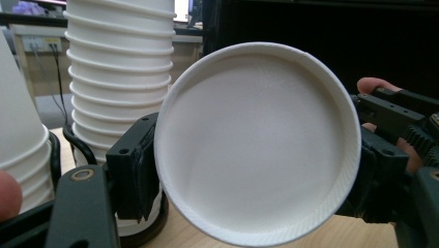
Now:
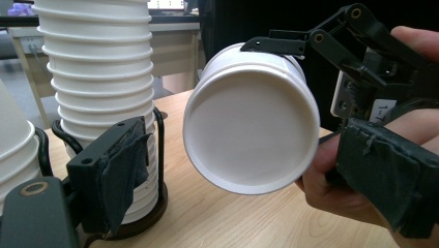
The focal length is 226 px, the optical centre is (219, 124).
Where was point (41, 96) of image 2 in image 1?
[36, 95]
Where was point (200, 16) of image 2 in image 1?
[203, 30]
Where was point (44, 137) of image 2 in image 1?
[56, 142]
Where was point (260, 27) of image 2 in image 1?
hidden
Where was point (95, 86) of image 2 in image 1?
[116, 94]
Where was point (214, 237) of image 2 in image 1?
out of view
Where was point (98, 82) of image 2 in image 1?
[119, 91]
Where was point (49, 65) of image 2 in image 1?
[70, 70]
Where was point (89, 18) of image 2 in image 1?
[120, 29]
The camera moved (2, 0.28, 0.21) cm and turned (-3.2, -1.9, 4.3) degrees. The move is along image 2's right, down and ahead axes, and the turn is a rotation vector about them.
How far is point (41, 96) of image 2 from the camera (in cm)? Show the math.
Same point in image 1: (36, 95)
Lens distortion: small
With the camera's turn undone = (36, 95) rotated by (3.2, 1.9, -4.3) degrees = (45, 96)
Disparity in x = 45 - 41 = 4 px, too small to triangulate
Estimated depth ≈ 133.2 cm
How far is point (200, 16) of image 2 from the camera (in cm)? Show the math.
Same point in image 1: (203, 30)
Lens distortion: small
With the camera's turn undone = (203, 30) rotated by (3.2, 1.9, -4.3) degrees = (203, 16)
Disparity in x = 203 - 200 = 3 px, too small to triangulate
Estimated depth ≈ 160.2 cm
